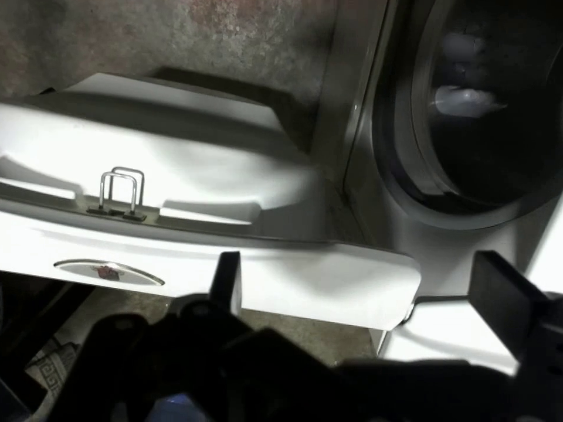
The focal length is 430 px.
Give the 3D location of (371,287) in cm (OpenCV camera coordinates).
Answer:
(7.6, 6.4, 36.2)

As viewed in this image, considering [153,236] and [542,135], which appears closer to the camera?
[153,236]

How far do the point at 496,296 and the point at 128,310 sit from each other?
1490 mm

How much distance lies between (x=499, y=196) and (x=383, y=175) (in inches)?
6.93

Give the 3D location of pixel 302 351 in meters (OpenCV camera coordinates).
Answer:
(0.004, 0.030, 0.091)

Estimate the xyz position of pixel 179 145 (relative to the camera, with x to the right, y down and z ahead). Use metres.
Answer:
(-0.091, -0.059, 0.385)

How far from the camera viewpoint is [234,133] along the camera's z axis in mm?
496

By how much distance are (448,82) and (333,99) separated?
0.828 ft

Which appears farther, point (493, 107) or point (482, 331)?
point (493, 107)

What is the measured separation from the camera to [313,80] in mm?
1156

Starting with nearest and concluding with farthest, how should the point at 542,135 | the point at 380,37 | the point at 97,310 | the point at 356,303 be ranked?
the point at 356,303, the point at 380,37, the point at 542,135, the point at 97,310

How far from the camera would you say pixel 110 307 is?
1466mm

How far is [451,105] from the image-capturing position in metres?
0.829

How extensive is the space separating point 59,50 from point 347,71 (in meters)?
0.756

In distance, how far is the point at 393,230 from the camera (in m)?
0.613

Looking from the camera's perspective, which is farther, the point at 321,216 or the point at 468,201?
the point at 468,201

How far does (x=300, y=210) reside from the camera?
44.8cm

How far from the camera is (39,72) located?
3.713 feet

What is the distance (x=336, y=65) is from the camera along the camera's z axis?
1.012 meters

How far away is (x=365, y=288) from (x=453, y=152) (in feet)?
1.705

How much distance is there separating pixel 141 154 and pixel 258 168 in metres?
0.110

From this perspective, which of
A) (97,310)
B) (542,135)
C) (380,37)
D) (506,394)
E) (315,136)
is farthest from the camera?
(97,310)

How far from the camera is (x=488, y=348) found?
408mm
